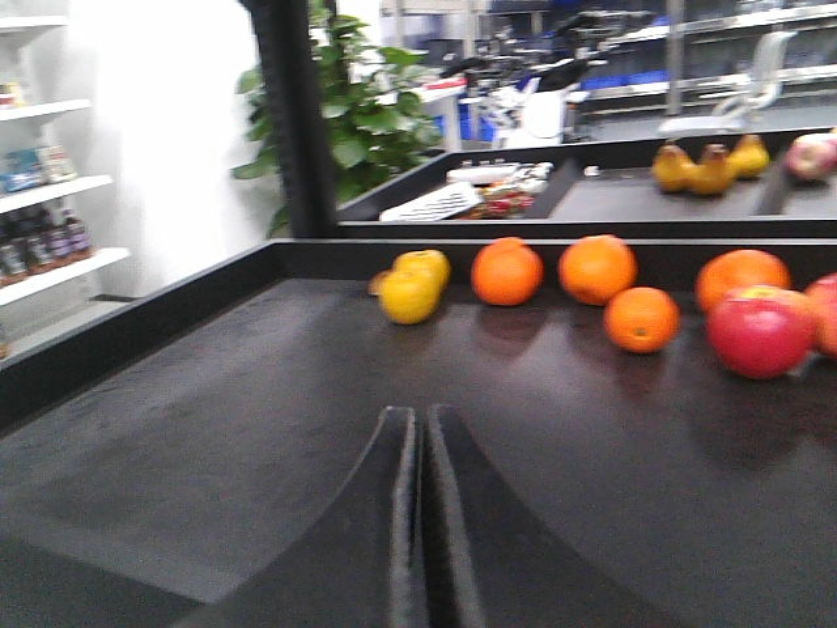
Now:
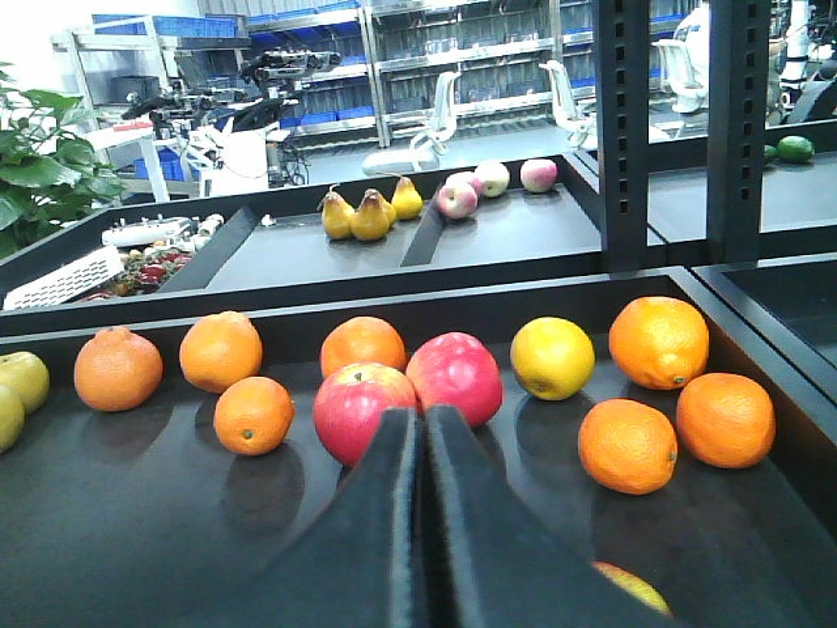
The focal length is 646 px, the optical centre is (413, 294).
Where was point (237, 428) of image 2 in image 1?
[631, 326]
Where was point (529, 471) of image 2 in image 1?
out of view
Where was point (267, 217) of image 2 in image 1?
[590, 169]
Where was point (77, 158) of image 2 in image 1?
[409, 111]
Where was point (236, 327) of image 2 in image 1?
[613, 249]
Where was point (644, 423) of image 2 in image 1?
out of view
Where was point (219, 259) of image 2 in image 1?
[554, 200]
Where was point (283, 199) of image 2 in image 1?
[607, 152]
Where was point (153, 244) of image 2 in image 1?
[492, 184]
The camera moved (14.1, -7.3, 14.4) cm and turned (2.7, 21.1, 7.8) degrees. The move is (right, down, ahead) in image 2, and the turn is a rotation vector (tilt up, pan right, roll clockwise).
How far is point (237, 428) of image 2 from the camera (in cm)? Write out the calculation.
In image 1: (631, 326)
Lens distortion: small
Corrected for the turn = (631, 326) rotated by (-2.7, -21.1, -7.8) degrees = (390, 342)
Parallax in x = 390 - 237 = 153 px
Pixels from centre = 390 - 413 = -23 px
Depth = (focal length · move right - pixels from centre · move ahead) / parallax = (646 · 14.1 - (-23) · 14.4) / 153 = (9108.6 - (-331.2)) / 153 = 9439.8 / 153 = 61.7 cm
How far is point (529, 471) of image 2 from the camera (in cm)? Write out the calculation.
In image 1: out of view, so can't triangulate
Depth ≈ 56.9 cm
